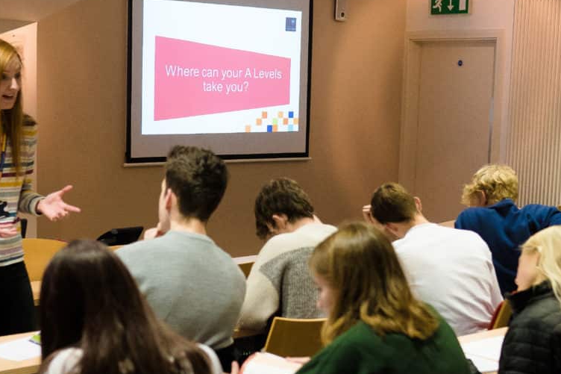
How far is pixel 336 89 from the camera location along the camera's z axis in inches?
347

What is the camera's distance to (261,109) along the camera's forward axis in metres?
8.12

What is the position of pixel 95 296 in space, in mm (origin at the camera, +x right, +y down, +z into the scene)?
(-344, 204, 1786)

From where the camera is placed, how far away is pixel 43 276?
183 centimetres

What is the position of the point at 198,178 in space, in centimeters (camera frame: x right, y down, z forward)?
(-24, -2, 286)

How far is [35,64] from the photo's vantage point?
5.84 meters

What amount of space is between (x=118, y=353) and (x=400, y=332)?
2.18ft

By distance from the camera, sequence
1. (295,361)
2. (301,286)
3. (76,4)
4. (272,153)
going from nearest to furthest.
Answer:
(295,361) < (301,286) < (76,4) < (272,153)

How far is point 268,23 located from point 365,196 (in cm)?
208

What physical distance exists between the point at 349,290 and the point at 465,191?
324cm

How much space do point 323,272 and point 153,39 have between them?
5.30 meters

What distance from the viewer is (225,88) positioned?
25.7 feet

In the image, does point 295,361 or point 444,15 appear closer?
point 295,361

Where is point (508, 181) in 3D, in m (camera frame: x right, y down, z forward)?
(1.20, -0.03, 5.13)

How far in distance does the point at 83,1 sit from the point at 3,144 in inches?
148

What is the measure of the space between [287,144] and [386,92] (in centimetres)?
143

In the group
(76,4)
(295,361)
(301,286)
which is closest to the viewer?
(295,361)

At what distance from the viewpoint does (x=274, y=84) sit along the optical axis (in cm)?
820

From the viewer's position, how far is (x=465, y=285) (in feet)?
11.9

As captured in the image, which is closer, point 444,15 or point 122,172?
point 122,172

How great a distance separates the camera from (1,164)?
3289 millimetres

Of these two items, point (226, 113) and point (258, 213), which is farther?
point (226, 113)

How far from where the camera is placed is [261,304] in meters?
3.62
